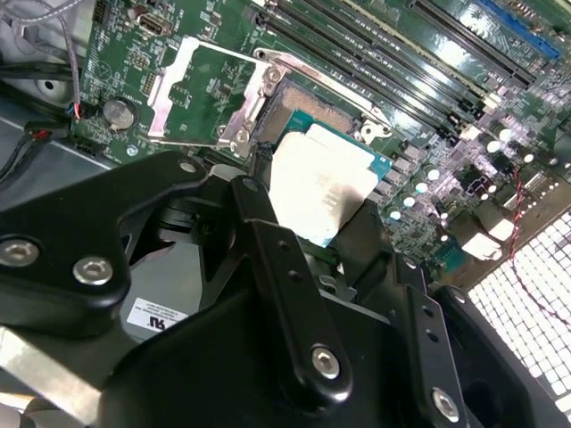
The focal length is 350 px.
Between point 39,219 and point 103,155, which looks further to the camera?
point 103,155

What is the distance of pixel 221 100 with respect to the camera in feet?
0.754

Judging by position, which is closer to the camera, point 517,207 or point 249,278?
point 249,278

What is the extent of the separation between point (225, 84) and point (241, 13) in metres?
0.042

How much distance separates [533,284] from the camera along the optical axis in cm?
22.0

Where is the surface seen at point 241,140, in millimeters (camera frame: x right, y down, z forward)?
(-29, -47, 237)

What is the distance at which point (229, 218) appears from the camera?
0.107 metres

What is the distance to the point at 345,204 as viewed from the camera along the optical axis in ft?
0.512

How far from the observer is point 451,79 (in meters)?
0.213

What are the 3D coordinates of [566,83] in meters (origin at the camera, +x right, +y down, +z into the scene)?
(0.173, -0.078, 0.213)

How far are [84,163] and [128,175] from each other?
0.614 ft

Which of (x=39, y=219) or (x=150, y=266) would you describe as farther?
(x=150, y=266)

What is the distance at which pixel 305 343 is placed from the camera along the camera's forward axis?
0.211 ft

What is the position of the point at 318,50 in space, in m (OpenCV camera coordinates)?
(0.020, -0.095, 0.207)

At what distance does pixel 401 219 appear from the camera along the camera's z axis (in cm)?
27.5

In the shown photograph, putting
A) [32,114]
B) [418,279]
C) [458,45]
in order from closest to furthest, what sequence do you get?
[418,279], [458,45], [32,114]

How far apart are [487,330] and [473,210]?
0.602 feet

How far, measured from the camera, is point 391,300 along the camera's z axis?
0.106m

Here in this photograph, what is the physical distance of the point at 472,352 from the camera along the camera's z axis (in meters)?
0.102

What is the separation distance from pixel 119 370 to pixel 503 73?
0.245 m

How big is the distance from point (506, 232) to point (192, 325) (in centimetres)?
24.6

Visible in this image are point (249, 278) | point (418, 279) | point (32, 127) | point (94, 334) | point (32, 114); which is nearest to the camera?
point (94, 334)

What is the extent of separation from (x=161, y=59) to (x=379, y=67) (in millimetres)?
134
